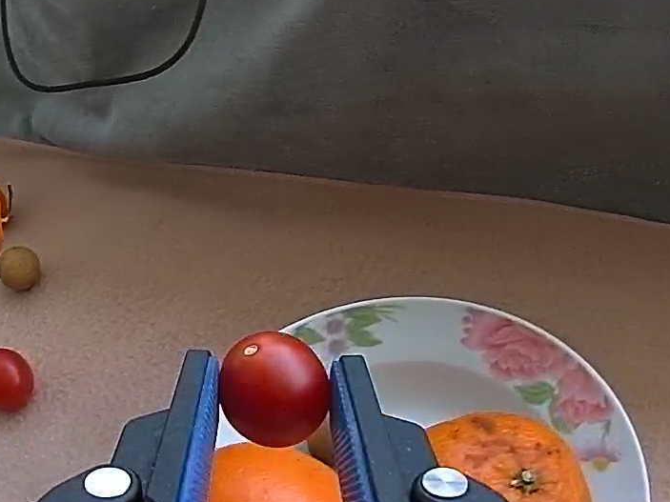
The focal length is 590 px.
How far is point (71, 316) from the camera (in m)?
0.320
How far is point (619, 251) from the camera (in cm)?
26.8
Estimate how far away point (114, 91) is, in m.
0.377
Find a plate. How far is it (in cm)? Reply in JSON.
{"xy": [596, 393], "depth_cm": 19.5}
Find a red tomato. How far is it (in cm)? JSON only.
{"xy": [273, 388], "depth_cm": 11.4}
